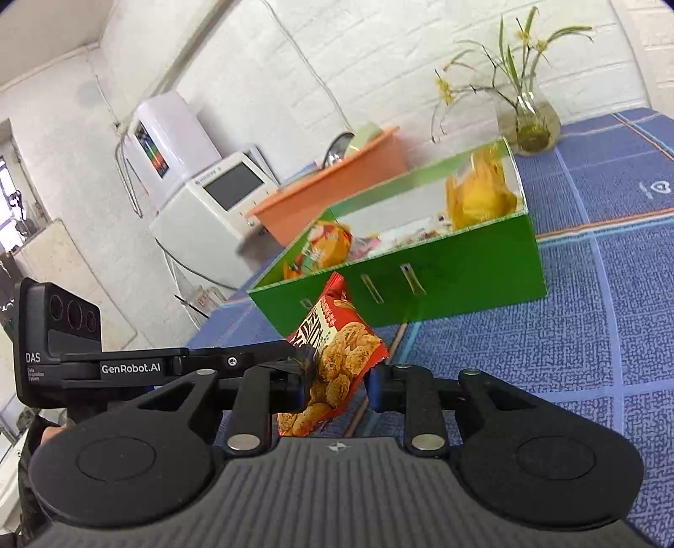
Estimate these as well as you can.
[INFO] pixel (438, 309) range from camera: 9.1 inches
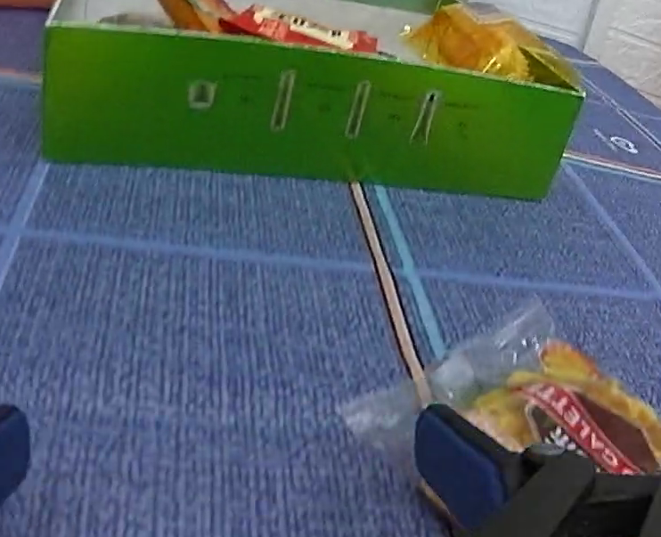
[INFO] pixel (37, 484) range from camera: 6.3 inches
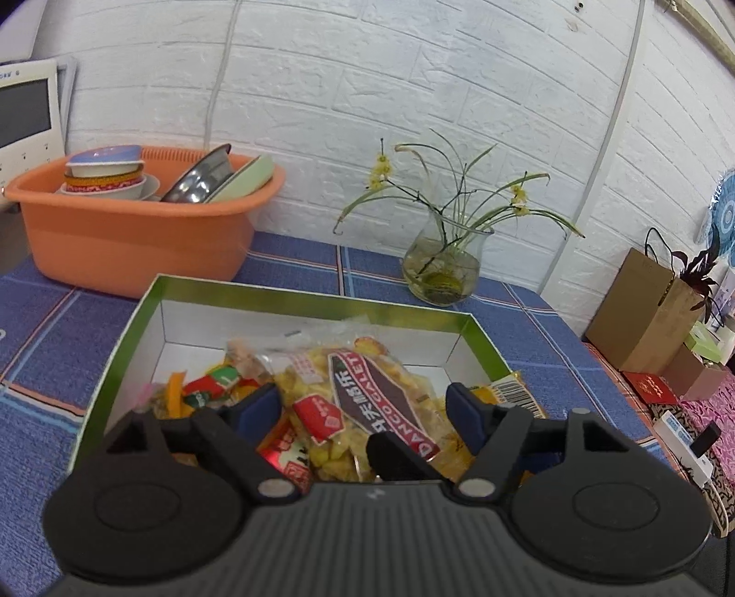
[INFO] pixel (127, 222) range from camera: 8.6 inches
